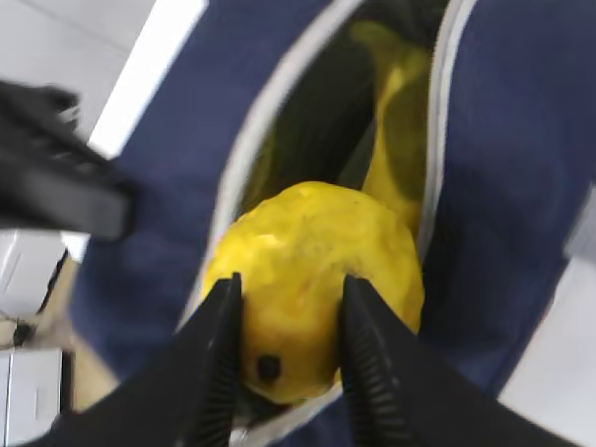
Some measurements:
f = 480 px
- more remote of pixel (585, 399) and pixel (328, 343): Pixel (585, 399).
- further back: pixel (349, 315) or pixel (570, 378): Pixel (570, 378).
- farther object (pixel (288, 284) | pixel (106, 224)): Pixel (106, 224).
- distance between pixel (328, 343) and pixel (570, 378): 9 in.
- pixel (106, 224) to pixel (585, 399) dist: 10 in.
